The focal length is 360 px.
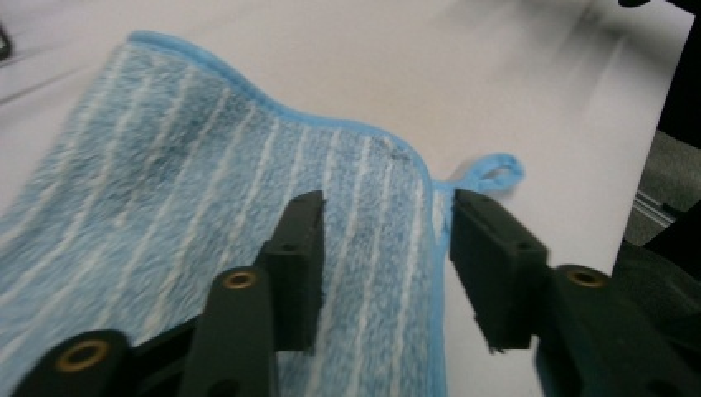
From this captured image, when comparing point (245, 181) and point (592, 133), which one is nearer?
point (245, 181)

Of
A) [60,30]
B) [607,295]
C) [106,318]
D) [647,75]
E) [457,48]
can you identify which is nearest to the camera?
[607,295]

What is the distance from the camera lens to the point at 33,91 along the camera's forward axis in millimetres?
171

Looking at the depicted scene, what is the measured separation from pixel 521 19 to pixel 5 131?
351 millimetres

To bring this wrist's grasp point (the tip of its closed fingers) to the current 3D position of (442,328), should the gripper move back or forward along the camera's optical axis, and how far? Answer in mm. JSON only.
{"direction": "forward", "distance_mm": 32}

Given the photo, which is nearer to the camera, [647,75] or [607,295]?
[607,295]

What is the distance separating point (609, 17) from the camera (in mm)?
334

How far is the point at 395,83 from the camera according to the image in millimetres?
225

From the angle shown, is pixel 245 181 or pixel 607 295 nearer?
pixel 607 295

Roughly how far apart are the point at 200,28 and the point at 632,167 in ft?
0.930

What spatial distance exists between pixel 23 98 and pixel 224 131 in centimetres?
9.5

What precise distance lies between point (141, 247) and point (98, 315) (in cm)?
2.7

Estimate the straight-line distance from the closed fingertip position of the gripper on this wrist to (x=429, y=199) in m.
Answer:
0.067

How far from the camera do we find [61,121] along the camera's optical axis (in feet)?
0.544

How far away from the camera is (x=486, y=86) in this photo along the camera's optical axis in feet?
0.794

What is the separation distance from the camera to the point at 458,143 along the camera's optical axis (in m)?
0.208

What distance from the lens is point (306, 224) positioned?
0.085 meters

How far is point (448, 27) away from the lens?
272 millimetres

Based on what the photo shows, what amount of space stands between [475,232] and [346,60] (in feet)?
0.574

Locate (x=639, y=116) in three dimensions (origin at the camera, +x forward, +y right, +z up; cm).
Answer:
(25.8, 20.8, 6.0)

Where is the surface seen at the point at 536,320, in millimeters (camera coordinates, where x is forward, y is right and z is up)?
(72, 37, -24)

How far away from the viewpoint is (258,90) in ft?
0.615

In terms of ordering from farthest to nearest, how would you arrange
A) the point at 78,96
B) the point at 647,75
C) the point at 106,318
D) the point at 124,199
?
the point at 647,75, the point at 78,96, the point at 124,199, the point at 106,318

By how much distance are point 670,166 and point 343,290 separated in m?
1.426

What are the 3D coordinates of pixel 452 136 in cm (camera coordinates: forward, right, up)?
(21.0, 5.9, 3.6)

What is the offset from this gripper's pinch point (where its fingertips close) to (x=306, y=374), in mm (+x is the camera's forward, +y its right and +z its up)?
(8, -25, -52)

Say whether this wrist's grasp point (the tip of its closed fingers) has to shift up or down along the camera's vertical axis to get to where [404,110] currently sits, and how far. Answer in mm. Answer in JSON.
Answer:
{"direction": "up", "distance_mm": 60}
